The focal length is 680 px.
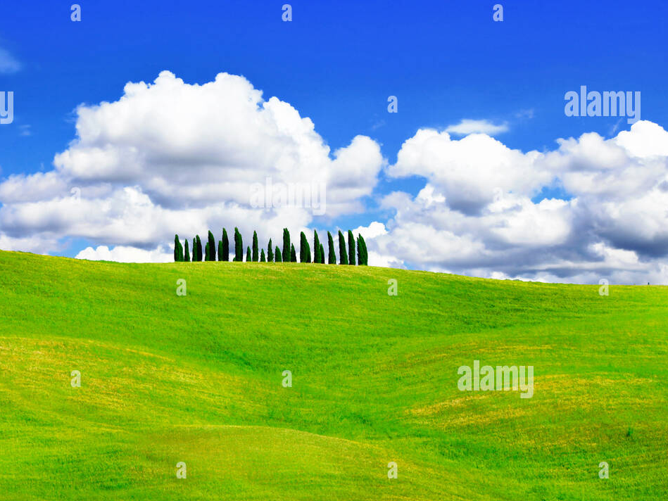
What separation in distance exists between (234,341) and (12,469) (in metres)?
33.6

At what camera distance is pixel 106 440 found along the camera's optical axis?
31880mm

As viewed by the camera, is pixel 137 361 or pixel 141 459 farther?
pixel 137 361

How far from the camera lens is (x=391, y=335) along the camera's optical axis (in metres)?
68.2

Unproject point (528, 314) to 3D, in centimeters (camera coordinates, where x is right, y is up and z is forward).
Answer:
(2154, -705, 7716)

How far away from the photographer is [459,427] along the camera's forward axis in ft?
132

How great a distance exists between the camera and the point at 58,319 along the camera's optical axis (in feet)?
194

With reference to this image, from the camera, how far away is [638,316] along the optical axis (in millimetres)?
69650

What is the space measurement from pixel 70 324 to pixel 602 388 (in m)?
42.5

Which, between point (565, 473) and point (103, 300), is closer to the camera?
point (565, 473)

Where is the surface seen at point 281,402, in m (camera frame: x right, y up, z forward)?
(-3.63, -10.32, 46.33)

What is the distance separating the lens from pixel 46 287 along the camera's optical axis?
68216 millimetres

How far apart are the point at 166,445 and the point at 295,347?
3201cm

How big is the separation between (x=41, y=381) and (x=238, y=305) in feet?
107

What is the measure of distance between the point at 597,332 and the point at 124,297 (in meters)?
45.5

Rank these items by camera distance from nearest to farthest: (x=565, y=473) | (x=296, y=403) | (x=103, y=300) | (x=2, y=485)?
(x=2, y=485)
(x=565, y=473)
(x=296, y=403)
(x=103, y=300)

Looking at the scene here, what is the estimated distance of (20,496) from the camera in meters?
24.1

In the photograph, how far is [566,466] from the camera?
33.9 metres

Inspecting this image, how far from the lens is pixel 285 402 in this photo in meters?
46.2

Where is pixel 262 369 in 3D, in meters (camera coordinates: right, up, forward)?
(-5.92, -9.73, 55.62)

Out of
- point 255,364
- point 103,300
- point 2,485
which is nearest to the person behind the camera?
point 2,485

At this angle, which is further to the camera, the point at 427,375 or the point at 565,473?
the point at 427,375

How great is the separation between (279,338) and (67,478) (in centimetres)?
3725
